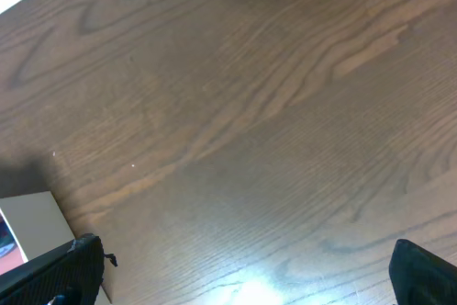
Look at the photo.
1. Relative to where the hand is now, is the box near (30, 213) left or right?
Confirmed: left.
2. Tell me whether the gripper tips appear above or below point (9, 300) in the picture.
In the picture, the gripper tips are above point (9, 300).
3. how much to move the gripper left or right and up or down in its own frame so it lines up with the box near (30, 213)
It's 277 millimeters left and 160 millimeters down in the gripper's frame.
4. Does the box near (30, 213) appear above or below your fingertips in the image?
The box near (30, 213) appears above the fingertips in the image.
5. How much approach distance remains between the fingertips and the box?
The box is 241 millimeters ahead.
